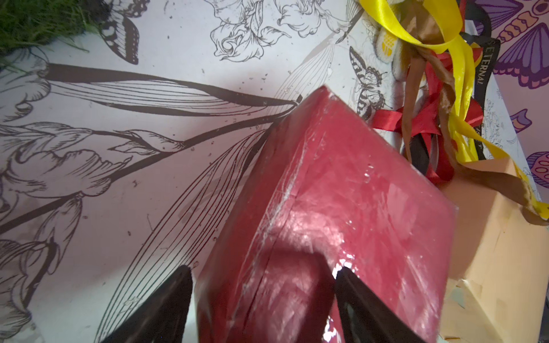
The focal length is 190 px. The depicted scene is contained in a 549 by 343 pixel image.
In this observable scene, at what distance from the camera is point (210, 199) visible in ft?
0.490

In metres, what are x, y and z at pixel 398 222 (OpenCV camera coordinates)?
(0.079, 0.030, 0.114)

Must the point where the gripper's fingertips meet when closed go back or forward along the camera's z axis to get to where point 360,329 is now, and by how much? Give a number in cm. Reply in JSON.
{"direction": "back", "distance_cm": 2.1}

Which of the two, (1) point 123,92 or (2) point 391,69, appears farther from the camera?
(2) point 391,69

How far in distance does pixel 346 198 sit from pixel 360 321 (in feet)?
0.163

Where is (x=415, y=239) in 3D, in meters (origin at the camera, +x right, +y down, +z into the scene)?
(0.092, 0.041, 0.117)

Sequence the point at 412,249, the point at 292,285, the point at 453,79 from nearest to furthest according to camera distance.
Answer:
the point at 292,285 → the point at 412,249 → the point at 453,79

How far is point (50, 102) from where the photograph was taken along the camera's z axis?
120mm

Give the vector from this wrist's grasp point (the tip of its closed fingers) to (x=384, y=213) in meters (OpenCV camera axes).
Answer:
(0.069, -0.026, 0.015)

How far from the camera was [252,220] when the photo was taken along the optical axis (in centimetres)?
9.4

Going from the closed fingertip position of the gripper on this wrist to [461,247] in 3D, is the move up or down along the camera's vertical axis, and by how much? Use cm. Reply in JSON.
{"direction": "down", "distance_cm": 1.9}

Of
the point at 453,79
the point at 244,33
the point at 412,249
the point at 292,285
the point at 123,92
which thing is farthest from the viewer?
the point at 453,79

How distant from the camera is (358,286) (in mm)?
77

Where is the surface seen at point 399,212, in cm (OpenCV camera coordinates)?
(8.1, 2.5, 11.5)

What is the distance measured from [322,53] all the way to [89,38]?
204mm

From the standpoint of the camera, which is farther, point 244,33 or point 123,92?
point 244,33

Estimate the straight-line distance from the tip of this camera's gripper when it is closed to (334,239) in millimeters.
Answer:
38

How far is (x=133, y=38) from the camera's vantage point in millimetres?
142

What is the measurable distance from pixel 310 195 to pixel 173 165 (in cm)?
10.3

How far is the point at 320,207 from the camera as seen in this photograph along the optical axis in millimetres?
95

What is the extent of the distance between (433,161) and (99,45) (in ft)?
1.186

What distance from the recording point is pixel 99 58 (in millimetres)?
132

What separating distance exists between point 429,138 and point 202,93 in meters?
0.283

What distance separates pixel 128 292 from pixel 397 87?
1.130ft

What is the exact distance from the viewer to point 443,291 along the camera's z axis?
4.73 inches

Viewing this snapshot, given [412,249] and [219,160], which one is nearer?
[412,249]

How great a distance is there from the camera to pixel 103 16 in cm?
13.2
